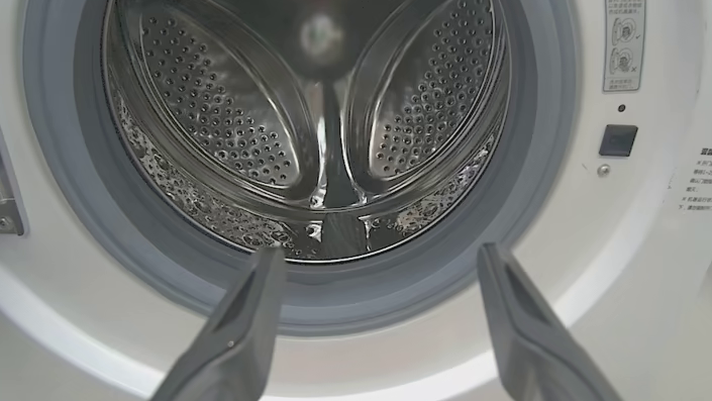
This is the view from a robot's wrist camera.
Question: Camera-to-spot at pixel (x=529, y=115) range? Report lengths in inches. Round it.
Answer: 13

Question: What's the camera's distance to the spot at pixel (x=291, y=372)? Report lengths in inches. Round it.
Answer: 16

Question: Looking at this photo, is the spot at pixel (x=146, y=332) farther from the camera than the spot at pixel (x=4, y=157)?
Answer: yes

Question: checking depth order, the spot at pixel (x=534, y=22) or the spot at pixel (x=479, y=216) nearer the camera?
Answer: spot at pixel (x=534, y=22)

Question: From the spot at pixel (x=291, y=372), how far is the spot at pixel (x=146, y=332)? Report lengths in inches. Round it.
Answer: 5

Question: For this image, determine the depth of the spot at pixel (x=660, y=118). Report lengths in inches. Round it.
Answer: 12

